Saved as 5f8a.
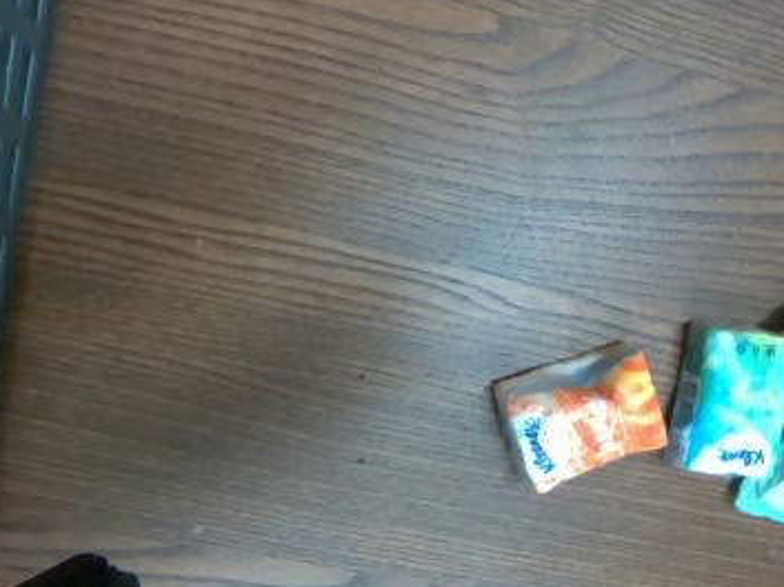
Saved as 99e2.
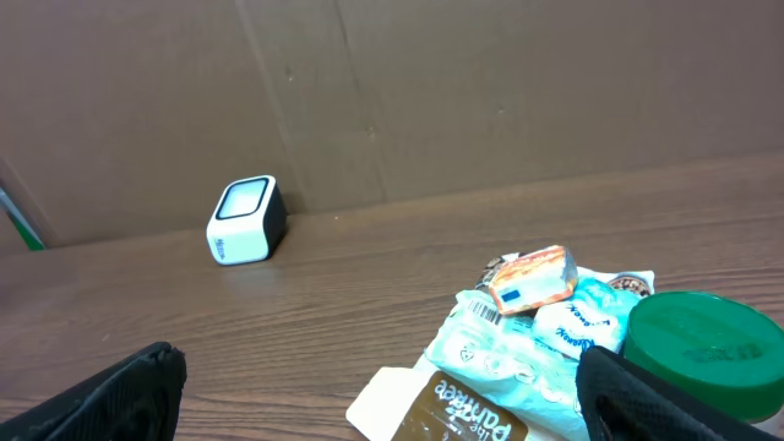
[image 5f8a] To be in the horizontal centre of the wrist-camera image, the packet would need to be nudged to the left.
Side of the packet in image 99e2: right.
